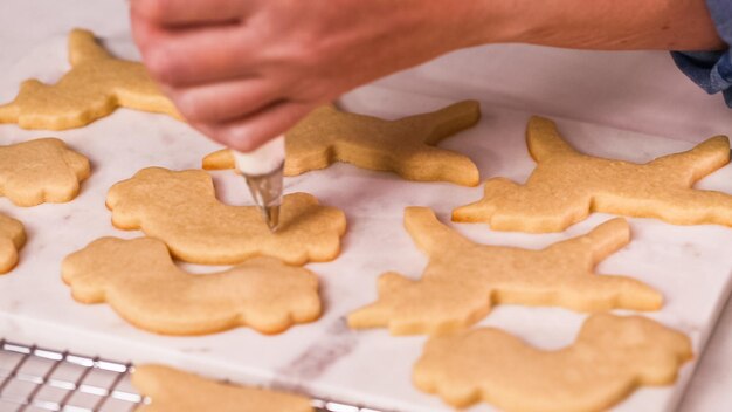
What is the longest measurement of the sugar cookie near (498, 280) (centimeters)? Answer in a sentence. The estimated length of the sugar cookie near (498, 280) is 11.1 cm.
